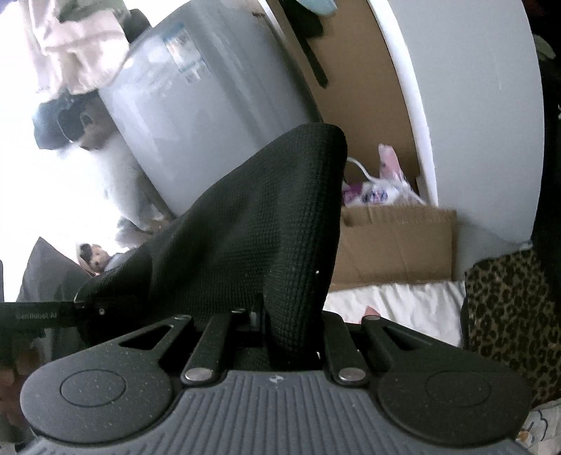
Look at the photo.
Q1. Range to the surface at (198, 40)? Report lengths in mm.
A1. approx. 424 millimetres

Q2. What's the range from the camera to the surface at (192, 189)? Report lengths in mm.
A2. approx. 726 millimetres

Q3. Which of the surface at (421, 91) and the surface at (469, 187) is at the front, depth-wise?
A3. the surface at (421, 91)

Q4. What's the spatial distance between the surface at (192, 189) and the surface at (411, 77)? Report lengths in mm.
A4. approx. 628 millimetres

